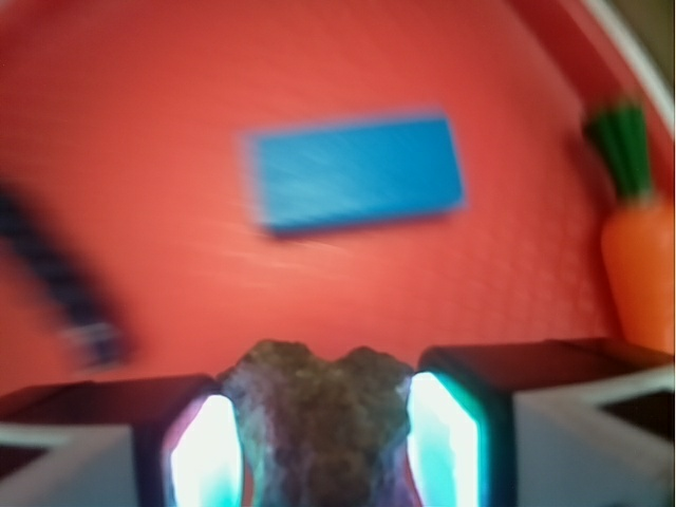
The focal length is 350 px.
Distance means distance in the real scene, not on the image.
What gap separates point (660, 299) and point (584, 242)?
0.031 meters

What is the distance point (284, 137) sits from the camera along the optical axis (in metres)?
0.104

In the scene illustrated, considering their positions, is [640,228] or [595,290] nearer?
[640,228]

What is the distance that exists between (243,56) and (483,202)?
0.317 ft

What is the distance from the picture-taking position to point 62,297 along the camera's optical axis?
0.335 feet

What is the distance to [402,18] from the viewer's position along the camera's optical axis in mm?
119

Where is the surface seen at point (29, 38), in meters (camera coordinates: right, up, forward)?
(-0.107, 0.081, 0.112)

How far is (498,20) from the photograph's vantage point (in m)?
0.120

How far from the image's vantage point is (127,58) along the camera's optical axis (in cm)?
11.6

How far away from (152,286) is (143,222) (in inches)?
0.85

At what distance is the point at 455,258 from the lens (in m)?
0.117

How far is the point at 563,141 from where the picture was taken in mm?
119

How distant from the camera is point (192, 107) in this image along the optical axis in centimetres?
11.6

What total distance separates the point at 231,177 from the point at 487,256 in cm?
9.0

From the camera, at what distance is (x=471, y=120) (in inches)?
4.67

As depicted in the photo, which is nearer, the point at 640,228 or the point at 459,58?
the point at 640,228

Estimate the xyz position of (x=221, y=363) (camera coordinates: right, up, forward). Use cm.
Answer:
(-3.3, -3.5, 11.4)

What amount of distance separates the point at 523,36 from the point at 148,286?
0.161 m

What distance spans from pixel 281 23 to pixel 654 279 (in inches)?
5.78

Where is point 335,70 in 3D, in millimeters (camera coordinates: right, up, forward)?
(5, 65, 118)
